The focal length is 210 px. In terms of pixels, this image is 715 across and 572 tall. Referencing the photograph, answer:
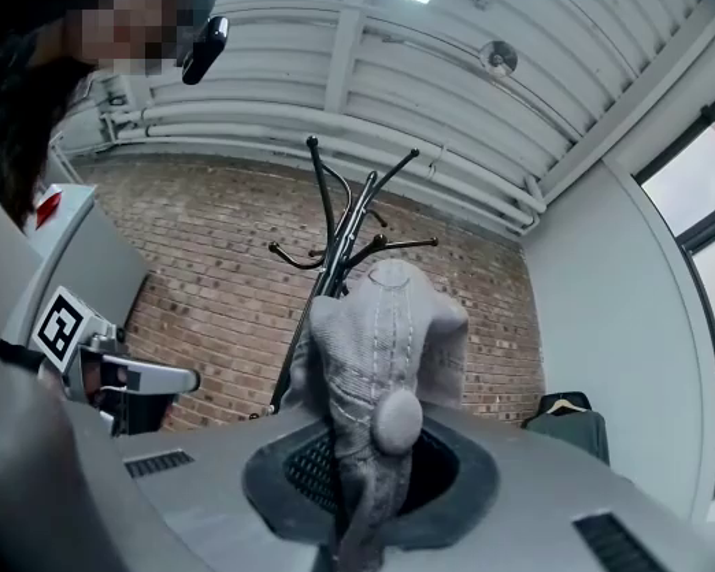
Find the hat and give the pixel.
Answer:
(381, 345)

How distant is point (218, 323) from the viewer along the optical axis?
0.92m

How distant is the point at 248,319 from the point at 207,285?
304 mm

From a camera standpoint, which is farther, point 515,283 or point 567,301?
point 515,283

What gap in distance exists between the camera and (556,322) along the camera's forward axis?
113.0 centimetres

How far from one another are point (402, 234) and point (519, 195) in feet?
3.15

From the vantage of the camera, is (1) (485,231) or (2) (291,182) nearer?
(2) (291,182)

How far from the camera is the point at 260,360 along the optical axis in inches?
35.23

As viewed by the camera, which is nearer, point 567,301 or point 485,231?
point 567,301

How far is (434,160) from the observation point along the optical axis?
48.50 inches

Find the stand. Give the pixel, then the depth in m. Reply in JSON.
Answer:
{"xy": [340, 231], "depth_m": 0.424}

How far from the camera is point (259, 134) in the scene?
3.975 feet

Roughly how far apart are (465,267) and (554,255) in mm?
832

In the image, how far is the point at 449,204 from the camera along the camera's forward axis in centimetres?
150.6

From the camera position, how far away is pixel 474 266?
4.467 feet

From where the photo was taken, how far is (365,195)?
0.49 metres

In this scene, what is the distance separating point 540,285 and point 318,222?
5.925 feet

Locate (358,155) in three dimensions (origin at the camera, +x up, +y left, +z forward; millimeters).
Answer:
(873, 10, 1252)

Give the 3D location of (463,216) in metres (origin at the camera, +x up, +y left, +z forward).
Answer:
(0.589, -0.881, 1.551)
